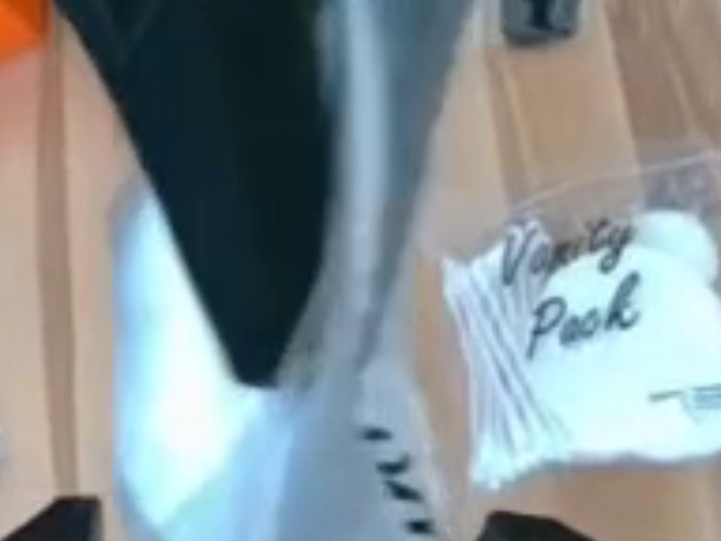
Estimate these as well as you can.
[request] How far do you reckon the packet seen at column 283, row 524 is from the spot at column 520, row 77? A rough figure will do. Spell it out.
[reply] Three hundred forty-seven millimetres.
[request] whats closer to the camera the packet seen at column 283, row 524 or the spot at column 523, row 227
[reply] The packet seen at column 283, row 524.
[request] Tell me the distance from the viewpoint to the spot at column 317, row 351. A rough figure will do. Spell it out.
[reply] One hundred nine millimetres.
